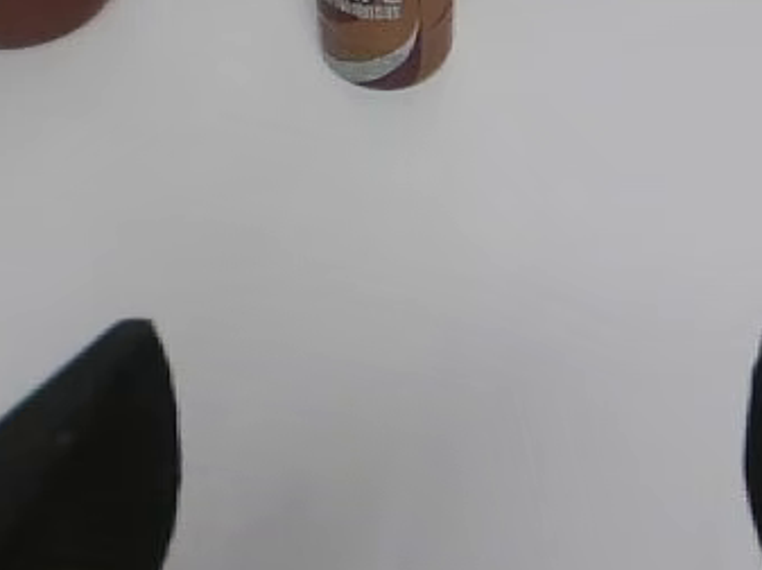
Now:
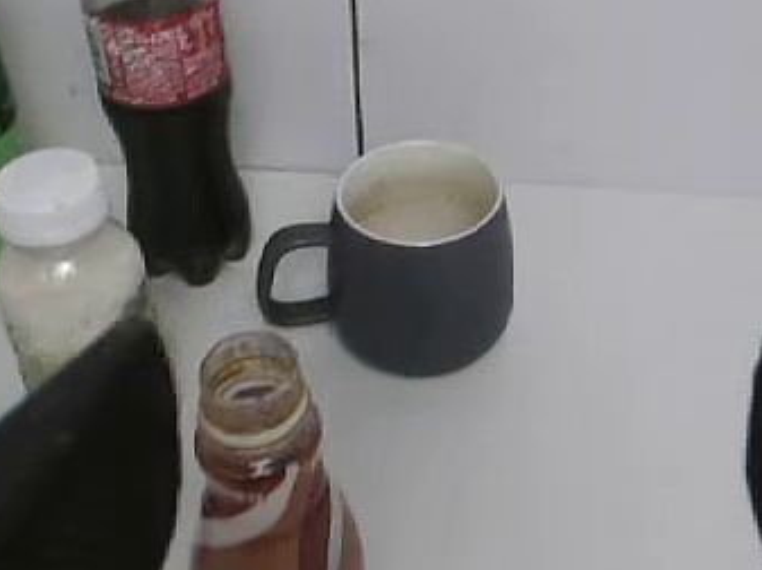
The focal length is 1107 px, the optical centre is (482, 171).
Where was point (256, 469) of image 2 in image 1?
out of view
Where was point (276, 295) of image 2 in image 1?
out of view
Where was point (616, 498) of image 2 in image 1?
out of view
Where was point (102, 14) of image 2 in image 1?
out of view
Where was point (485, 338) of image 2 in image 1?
out of view
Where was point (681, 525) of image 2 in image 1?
out of view
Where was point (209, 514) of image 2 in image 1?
out of view
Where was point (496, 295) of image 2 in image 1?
out of view
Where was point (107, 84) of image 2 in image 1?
out of view
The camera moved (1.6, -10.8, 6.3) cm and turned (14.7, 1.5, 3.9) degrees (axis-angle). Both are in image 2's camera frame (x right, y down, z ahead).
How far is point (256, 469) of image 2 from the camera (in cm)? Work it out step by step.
Match in image 1: out of view, so can't triangulate
Depth ~ 31.4 cm
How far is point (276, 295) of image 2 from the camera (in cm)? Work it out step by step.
Match in image 1: out of view, so can't triangulate
Depth ~ 55.2 cm
